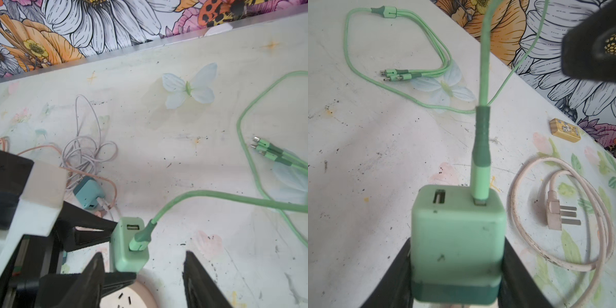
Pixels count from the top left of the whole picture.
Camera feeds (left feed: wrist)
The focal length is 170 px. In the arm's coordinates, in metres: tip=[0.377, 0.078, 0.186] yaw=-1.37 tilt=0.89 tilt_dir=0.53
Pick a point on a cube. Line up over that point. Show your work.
Cube: at (128, 256)
Where the gripper would land: (187, 242)
Gap right in the image: about -0.030 m
Gap up in the image: about -0.003 m
Image right, in the arm's axes = (cos(yaw), sin(yaw)) = (cos(-1.37), sin(-1.37)) = (0.199, -0.980)
Image up, in the arm's axes = (-sin(yaw), cos(yaw)) = (0.980, 0.199)
Move = gap right * image right + gap up * image up = -0.030 * (0.199, -0.980) + (-0.003) * (0.980, 0.199) = (-0.009, 0.029) m
Goal = tip + move = (0.377, 0.078) + (-0.009, 0.029) = (0.368, 0.107) m
Length of the move = sqrt((-0.009)^2 + 0.029^2) = 0.030 m
Lined up before moving (within 0.02 m)? 0.030 >= 0.02, so no
